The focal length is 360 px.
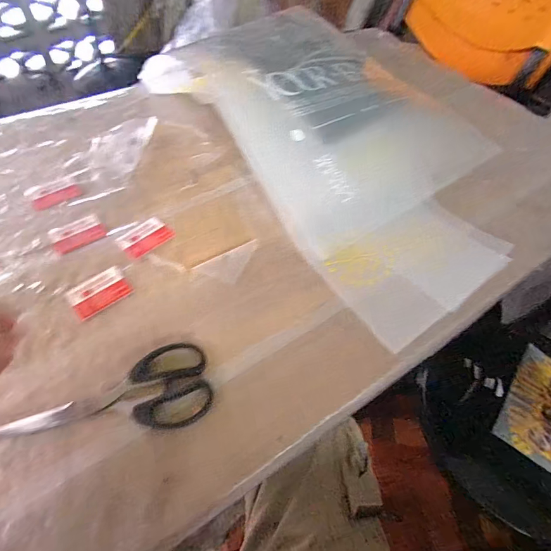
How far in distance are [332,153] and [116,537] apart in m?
0.43

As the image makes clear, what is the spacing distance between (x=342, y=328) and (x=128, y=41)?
2.36 meters

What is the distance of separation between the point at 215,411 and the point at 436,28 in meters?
1.29

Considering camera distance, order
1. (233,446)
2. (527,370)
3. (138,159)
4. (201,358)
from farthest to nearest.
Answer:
(527,370)
(138,159)
(201,358)
(233,446)

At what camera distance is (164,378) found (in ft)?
0.98

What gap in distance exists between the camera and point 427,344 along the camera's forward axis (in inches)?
13.47

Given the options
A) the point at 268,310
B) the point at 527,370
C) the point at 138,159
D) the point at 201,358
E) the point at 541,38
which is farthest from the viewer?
the point at 541,38

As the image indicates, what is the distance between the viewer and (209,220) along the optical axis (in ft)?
1.34

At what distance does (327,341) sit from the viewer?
33.2 centimetres

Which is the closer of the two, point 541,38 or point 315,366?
point 315,366

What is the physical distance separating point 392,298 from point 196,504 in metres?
0.25

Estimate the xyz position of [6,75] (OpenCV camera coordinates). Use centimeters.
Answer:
(-149.0, -110.8, 197.9)

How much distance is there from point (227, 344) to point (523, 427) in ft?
1.89

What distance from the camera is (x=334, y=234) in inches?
16.02

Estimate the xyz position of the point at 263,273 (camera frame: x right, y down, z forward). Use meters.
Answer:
(-0.013, -0.002, 0.374)

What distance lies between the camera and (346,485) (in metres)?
0.35

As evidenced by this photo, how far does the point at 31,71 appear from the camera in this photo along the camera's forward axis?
204.0cm

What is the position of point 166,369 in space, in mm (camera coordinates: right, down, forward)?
(-94, 81, 303)

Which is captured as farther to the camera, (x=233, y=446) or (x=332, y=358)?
(x=332, y=358)

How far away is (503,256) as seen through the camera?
392 mm

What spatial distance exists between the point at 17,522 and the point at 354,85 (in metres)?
0.58

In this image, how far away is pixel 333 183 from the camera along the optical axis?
0.43 m
